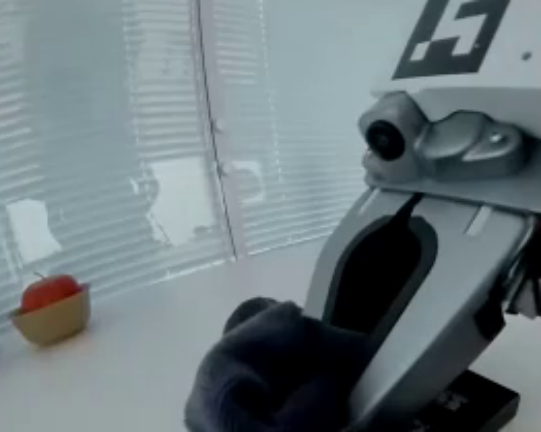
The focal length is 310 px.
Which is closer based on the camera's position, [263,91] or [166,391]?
[166,391]

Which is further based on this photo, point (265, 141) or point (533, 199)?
point (265, 141)

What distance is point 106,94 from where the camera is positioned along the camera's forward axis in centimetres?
62.9

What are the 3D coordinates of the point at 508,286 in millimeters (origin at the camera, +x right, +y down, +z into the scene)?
(89, 20, 95)

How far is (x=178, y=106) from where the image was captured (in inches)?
27.64

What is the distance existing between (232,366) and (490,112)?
0.14 metres

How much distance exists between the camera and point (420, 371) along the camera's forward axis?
0.09 metres

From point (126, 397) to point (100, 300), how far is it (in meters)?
0.42

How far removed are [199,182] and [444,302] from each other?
66.0 centimetres

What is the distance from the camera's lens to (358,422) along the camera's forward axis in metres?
0.09

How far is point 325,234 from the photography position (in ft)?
2.89

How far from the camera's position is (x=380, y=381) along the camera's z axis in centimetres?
9.7

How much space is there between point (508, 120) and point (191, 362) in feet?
0.85

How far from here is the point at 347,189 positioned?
36.96 inches

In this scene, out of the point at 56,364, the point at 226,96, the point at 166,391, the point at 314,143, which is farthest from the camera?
the point at 314,143

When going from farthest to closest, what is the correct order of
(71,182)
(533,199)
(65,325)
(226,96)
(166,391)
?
(226,96) > (71,182) > (65,325) > (166,391) > (533,199)

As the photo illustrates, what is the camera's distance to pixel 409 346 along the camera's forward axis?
0.10 metres

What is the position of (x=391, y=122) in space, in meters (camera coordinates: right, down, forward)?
(0.051, -0.043, 0.137)

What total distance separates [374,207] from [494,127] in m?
0.07

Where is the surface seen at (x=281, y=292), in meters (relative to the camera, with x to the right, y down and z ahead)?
(0.013, 0.094, 0.388)

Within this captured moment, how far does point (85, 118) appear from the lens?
24.00 inches

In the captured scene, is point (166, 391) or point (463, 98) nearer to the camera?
point (463, 98)

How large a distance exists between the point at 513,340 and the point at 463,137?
170 millimetres
